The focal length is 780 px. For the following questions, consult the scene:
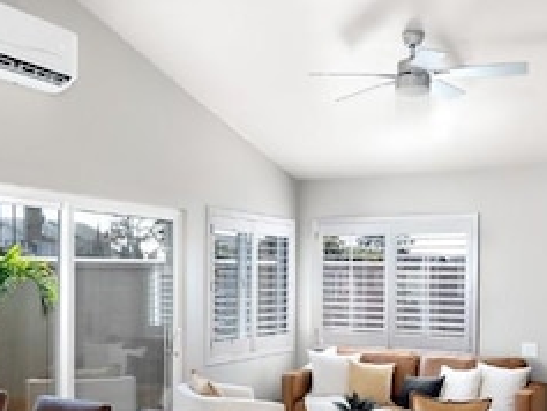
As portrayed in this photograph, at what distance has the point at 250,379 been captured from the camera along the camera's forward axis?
6.92m

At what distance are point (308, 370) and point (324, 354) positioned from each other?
0.21 metres

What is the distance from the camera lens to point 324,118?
6353 mm

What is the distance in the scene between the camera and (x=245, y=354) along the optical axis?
6849mm

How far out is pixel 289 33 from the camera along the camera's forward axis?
16.8 ft

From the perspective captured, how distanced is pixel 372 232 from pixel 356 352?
1182mm

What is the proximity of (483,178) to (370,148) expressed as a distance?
1116 mm

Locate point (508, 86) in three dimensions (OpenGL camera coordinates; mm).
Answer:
(1592, 792, -5619)

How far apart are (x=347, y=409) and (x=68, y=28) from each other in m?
3.24

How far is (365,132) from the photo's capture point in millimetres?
6578

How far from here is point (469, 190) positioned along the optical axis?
23.9 feet

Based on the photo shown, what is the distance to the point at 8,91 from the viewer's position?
440 centimetres

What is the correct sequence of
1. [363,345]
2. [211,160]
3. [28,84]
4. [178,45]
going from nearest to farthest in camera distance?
[28,84] < [178,45] < [211,160] < [363,345]

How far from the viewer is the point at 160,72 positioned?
5800mm

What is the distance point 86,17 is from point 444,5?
219 centimetres

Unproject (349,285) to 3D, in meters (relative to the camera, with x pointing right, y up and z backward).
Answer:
(0.74, -0.80, -7.77)

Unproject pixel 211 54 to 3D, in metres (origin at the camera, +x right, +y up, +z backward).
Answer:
(-0.44, 1.03, -5.51)

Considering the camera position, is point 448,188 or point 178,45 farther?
point 448,188

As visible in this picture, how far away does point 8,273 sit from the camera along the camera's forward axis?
4432mm

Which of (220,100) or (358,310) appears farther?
(358,310)

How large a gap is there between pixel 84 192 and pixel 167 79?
132cm

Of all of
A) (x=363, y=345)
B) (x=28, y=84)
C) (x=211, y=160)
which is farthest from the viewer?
(x=363, y=345)

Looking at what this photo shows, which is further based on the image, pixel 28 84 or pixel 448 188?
pixel 448 188
